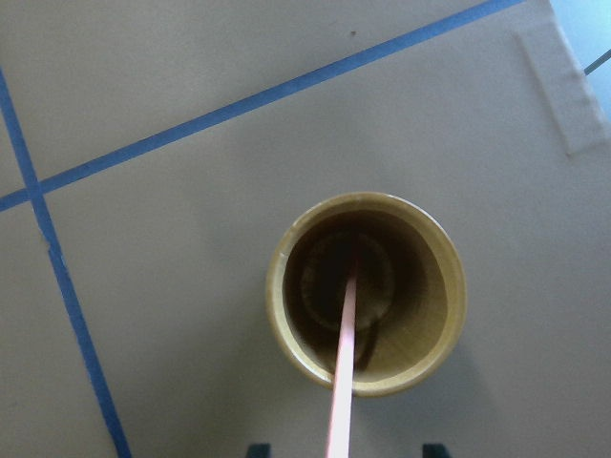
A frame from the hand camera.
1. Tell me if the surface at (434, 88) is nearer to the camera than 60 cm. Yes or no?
yes
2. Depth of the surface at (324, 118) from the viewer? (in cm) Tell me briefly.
The surface at (324, 118) sits about 31.7 cm away.
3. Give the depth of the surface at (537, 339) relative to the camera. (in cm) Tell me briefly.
29.7 cm or so.
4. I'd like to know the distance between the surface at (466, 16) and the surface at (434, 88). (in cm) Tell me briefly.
The distance is about 5.9 cm.
